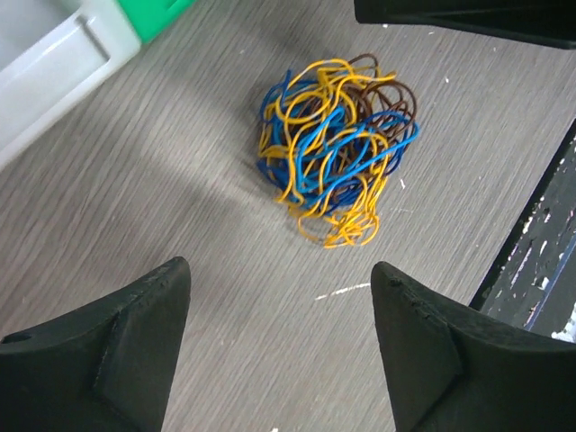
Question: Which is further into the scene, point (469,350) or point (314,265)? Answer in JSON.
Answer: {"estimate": "point (314,265)"}

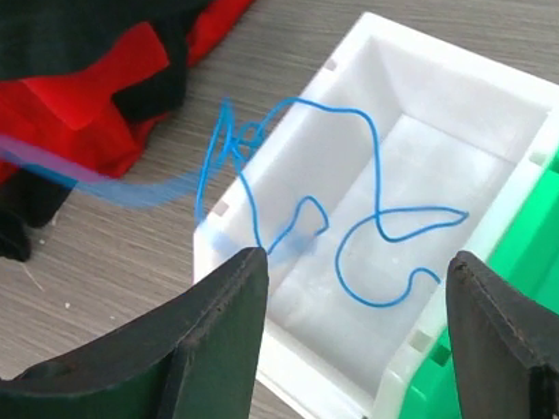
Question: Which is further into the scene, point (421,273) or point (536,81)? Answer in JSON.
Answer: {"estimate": "point (421,273)"}

